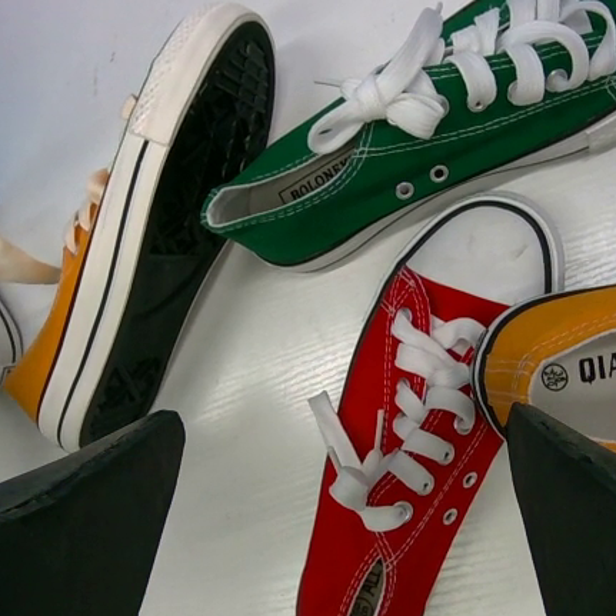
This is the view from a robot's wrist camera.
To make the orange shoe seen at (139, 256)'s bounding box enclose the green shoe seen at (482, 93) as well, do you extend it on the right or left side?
right

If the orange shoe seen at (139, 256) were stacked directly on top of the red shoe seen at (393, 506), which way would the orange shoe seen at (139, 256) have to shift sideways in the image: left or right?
right

